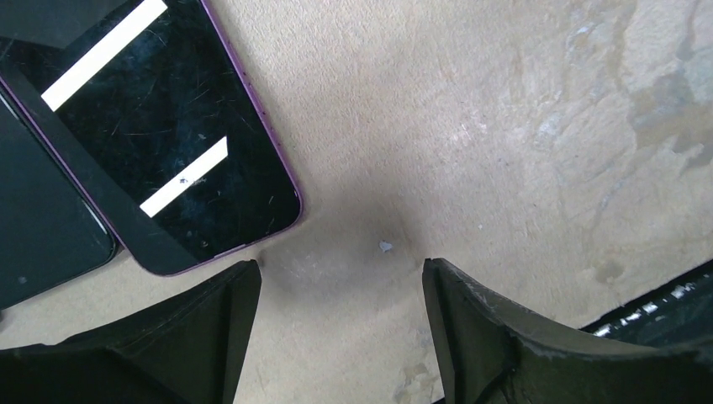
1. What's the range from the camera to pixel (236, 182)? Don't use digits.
Fourteen centimetres.
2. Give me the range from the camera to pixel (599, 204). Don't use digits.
Sixteen centimetres.
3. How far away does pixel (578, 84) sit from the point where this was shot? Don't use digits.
Fourteen centimetres.
